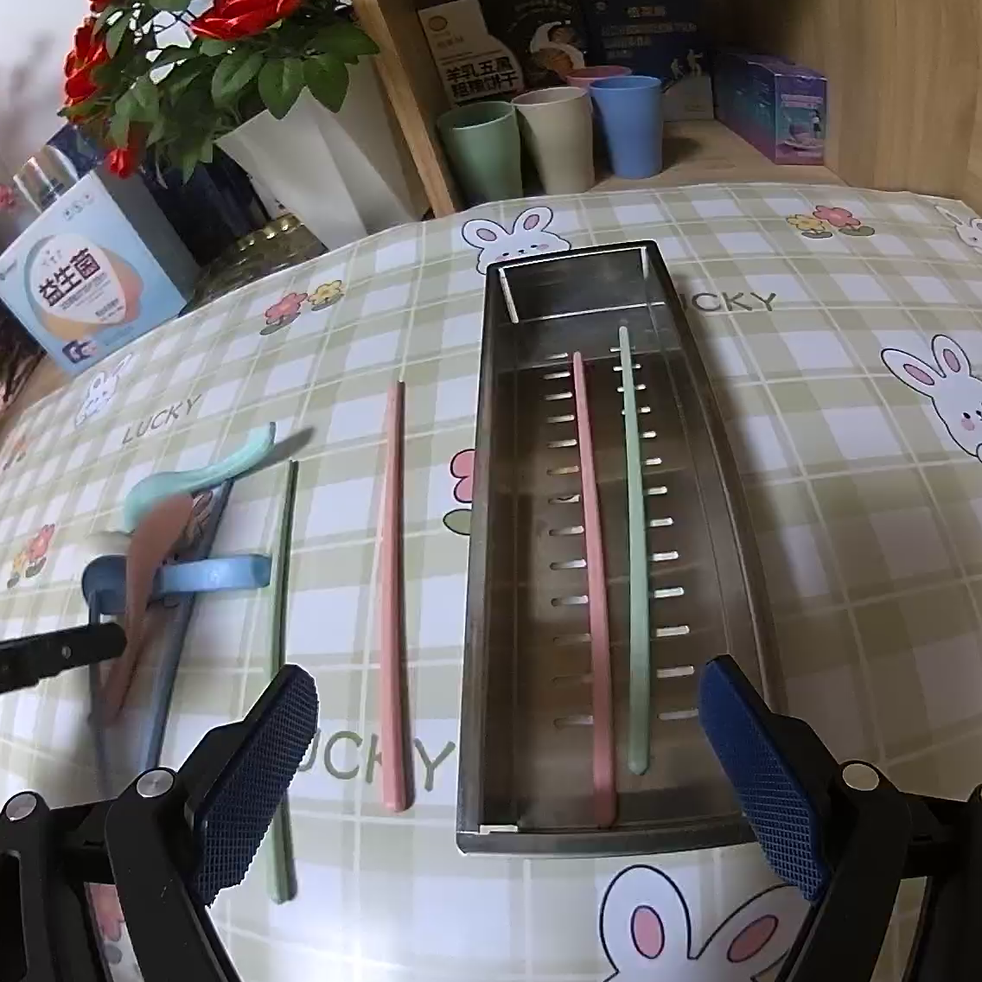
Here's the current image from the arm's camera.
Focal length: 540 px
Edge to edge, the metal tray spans 96 millimetres.
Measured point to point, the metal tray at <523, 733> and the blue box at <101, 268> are 700 millimetres apart.
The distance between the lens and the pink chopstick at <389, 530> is 246 millimetres.
